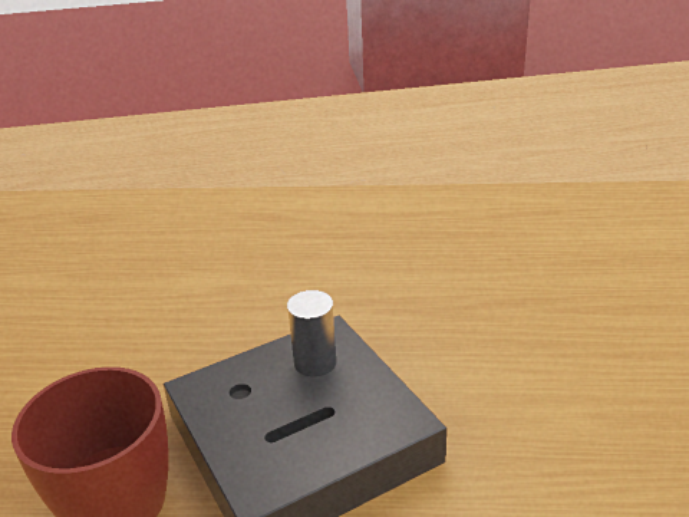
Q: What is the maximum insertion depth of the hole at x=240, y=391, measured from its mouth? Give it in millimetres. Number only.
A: 3
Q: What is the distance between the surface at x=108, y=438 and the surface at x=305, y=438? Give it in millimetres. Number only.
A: 71
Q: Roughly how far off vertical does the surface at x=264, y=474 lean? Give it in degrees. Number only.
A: 90
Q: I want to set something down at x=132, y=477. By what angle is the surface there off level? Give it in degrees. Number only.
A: 86
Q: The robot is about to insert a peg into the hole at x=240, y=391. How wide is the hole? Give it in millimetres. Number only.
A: 8
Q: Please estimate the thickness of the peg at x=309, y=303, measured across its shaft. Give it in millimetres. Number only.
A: 16
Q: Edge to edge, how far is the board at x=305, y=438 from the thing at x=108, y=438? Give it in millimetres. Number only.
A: 9
